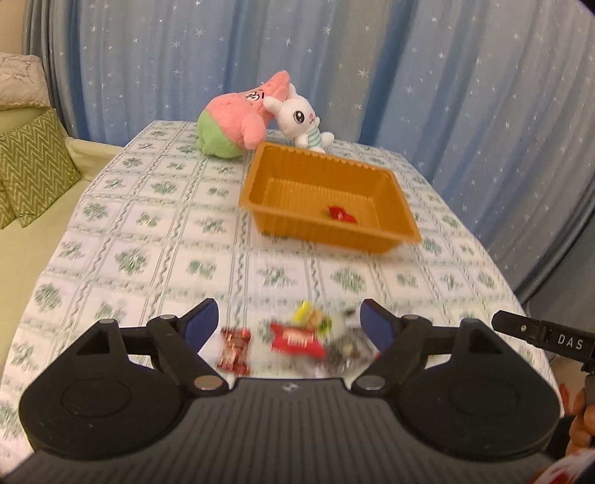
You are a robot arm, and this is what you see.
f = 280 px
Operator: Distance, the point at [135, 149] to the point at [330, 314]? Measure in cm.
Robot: 54.3 centimeters.
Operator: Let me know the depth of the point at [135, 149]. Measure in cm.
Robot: 54.4 centimeters.
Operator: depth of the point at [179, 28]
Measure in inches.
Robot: 26.9 inches.
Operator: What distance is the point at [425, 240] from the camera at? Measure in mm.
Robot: 488 millimeters.
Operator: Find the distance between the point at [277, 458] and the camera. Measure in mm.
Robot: 39 millimeters.
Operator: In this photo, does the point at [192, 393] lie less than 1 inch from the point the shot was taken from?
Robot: No.
